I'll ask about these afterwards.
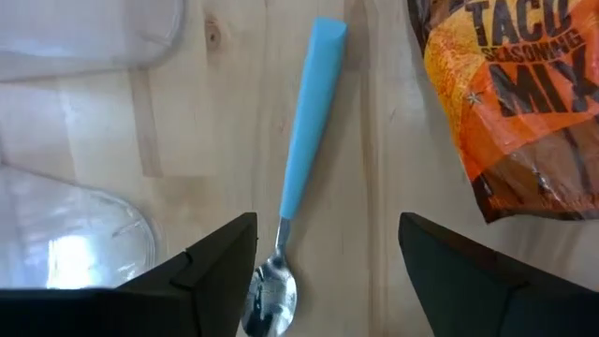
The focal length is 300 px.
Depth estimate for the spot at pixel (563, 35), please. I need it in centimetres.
10.7 cm

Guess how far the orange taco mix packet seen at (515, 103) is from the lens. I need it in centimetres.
10.1 cm

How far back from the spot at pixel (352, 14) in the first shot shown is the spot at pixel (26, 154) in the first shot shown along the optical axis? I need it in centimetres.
4.6 cm

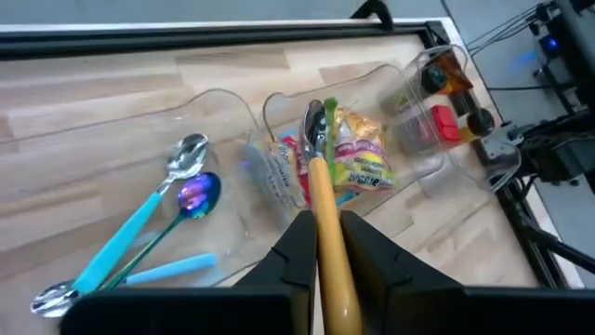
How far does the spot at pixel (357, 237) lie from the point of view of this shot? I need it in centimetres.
8.2 cm

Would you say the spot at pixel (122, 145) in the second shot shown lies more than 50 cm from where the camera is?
no

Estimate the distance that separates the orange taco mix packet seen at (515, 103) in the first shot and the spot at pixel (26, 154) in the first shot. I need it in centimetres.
24.4 cm

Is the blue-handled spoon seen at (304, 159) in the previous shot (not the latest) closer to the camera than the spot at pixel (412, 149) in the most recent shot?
yes

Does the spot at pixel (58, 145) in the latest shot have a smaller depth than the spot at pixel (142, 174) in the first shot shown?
no

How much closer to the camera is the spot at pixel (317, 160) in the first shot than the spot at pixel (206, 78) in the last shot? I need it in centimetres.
26.4 cm

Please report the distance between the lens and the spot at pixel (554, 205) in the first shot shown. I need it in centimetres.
9.3 cm

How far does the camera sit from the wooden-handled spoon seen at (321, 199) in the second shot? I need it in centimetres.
10.5 cm

